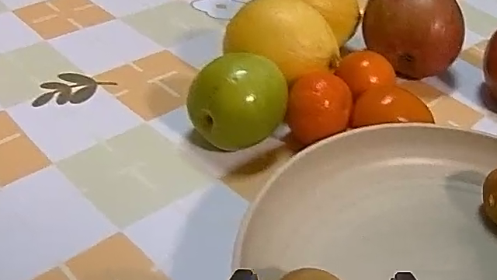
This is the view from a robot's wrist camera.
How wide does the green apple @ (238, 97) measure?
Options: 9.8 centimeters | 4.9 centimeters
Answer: 4.9 centimeters
